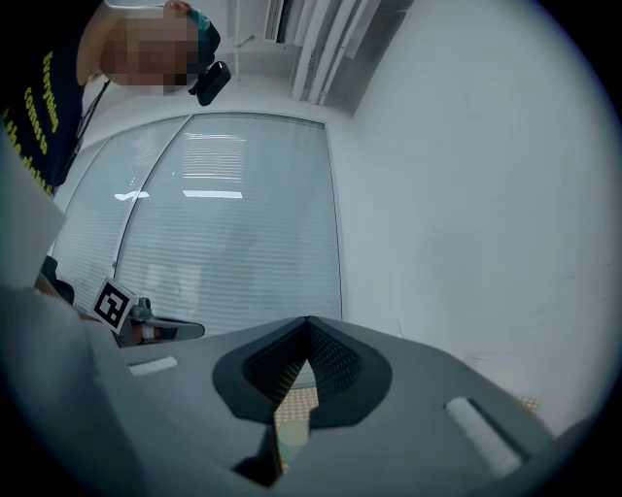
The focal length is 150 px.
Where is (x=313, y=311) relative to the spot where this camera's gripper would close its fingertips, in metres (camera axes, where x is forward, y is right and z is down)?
(0.458, 0.020, 0.211)

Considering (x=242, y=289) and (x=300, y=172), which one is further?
(x=300, y=172)

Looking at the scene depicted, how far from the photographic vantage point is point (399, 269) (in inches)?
24.72

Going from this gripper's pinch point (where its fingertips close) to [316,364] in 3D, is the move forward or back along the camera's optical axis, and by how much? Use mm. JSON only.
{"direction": "back", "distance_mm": 19}

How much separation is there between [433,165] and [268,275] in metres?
0.827

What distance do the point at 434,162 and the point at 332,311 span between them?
2.498ft

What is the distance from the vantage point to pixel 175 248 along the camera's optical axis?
1.660ft

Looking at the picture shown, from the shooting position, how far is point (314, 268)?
0.619m

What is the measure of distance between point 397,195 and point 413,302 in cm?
52.2

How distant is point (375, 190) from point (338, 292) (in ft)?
2.117

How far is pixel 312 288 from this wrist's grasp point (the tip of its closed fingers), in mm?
501

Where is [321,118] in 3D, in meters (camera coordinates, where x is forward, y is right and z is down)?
(0.998, 0.091, -1.060)

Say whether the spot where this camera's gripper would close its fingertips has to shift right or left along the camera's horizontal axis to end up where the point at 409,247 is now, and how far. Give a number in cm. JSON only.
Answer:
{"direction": "right", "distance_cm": 45.7}

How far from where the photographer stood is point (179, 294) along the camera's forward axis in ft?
1.510

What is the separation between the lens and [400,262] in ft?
2.066

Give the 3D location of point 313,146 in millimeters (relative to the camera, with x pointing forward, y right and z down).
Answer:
(869, 21, -666)

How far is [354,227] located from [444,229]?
39.4 centimetres

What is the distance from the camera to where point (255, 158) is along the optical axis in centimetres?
73.5

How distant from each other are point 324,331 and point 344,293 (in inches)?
21.73

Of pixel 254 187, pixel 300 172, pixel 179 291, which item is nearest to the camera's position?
pixel 179 291

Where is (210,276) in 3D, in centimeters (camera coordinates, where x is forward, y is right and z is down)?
(51.5, -39.9, 12.1)

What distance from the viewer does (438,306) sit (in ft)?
1.395

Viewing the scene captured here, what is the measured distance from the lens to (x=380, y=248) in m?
0.702

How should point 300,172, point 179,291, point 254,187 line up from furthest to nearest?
point 300,172
point 254,187
point 179,291

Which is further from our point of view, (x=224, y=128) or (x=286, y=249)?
(x=224, y=128)

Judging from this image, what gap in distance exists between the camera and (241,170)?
693mm

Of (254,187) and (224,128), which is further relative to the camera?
(224,128)
